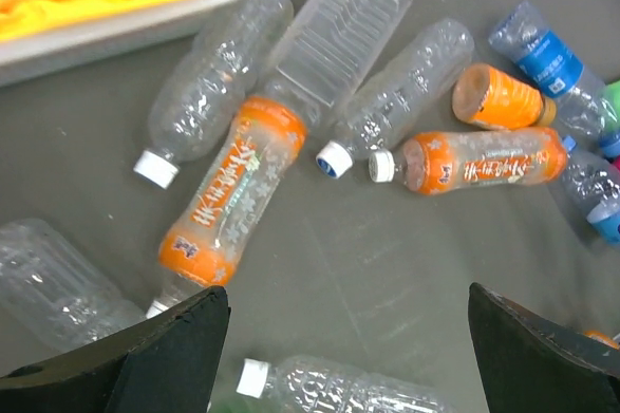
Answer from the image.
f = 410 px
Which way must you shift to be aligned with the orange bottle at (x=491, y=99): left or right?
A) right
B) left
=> A) right
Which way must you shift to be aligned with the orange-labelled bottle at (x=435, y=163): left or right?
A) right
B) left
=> A) right
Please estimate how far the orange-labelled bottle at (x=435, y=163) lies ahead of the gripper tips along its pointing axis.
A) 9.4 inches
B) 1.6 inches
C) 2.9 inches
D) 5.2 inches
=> A) 9.4 inches
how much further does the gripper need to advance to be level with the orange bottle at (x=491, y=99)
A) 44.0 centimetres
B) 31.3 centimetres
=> B) 31.3 centimetres
